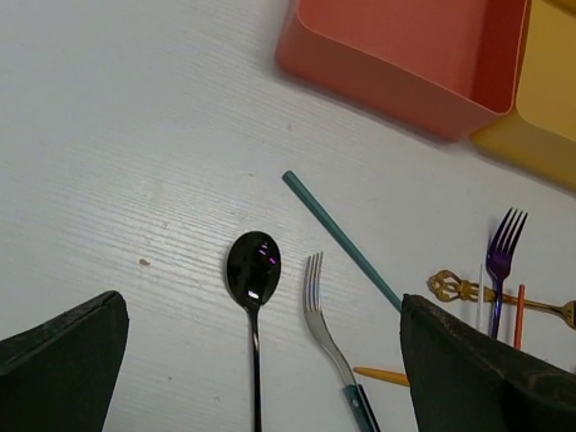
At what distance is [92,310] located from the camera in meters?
0.122

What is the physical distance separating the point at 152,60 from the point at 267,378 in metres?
0.246

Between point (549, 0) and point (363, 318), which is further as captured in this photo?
point (549, 0)

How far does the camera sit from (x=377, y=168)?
40.8 cm

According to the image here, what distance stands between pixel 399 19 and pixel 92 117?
0.280 meters

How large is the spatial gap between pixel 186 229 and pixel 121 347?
20.8 centimetres

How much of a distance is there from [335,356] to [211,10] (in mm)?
283

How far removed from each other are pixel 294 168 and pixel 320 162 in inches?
0.91

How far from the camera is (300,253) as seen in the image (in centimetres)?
36.9

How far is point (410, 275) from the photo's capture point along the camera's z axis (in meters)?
0.393

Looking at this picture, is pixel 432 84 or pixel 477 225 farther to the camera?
pixel 477 225

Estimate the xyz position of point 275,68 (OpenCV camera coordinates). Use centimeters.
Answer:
(-1.0, -11.7, 40.1)

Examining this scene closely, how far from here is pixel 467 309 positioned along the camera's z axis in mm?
403

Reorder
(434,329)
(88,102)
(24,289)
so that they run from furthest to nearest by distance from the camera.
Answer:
1. (88,102)
2. (24,289)
3. (434,329)

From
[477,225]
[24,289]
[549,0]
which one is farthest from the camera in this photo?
[549,0]

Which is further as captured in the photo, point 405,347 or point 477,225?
point 477,225

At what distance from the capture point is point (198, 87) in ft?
1.235

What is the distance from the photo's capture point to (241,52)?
0.395 meters

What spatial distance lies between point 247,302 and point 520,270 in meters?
0.246

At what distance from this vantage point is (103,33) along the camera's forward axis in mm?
364

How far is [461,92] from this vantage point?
0.453 metres

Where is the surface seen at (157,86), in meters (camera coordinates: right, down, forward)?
(-0.096, -0.095, 0.367)

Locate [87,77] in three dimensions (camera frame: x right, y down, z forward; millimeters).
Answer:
(-143, -98, 352)
